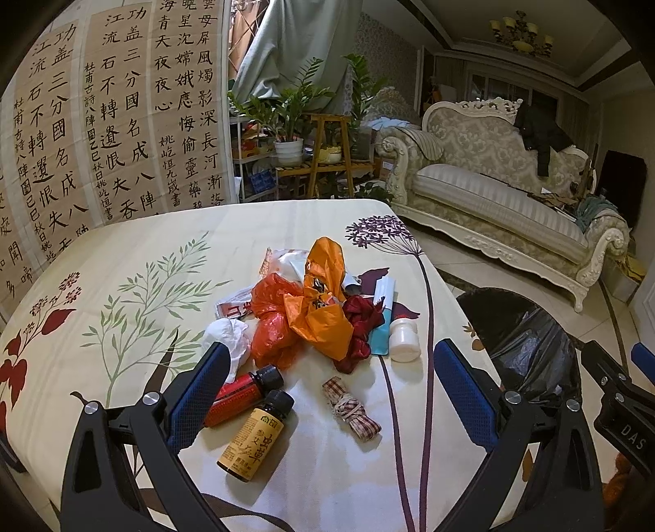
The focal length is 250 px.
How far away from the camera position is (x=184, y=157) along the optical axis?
814 millimetres

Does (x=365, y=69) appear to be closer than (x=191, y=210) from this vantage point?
No

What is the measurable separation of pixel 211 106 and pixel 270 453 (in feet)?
3.75

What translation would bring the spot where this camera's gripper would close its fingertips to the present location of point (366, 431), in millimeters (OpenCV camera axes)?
(24, 70, 13)

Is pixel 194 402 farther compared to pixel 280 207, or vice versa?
pixel 280 207

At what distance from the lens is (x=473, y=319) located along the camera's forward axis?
0.41 meters

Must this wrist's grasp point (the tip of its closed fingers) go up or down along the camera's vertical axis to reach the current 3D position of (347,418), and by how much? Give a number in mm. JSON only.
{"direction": "down", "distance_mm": 64}

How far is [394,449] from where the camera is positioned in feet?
0.46

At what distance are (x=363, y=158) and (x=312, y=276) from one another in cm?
132.4

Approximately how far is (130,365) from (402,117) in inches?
157.76

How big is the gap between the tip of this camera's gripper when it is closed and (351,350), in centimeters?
6.6

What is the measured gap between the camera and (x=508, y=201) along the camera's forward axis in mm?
1171

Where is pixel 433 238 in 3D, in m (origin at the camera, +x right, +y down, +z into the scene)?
(0.720, -0.258, 1.640)

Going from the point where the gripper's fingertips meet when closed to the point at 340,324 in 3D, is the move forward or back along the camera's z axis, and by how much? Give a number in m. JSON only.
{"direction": "forward", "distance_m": 0.039}

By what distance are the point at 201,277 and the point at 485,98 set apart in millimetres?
5905

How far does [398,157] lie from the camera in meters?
1.49

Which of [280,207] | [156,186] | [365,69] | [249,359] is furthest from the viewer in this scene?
[365,69]

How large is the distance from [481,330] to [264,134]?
172.2cm

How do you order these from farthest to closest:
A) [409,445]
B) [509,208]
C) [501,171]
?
[501,171], [509,208], [409,445]

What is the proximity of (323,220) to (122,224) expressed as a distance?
46.9 cm

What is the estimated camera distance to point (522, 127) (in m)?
1.28

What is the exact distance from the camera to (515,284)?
127.4 centimetres

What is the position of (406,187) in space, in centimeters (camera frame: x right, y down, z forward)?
(50.7, -59.0, 156.1)

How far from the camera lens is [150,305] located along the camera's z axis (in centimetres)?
23.7

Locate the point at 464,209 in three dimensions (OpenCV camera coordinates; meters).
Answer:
(0.824, -0.406, 1.355)

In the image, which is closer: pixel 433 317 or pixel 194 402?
pixel 194 402

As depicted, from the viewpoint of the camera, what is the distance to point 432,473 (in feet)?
0.40
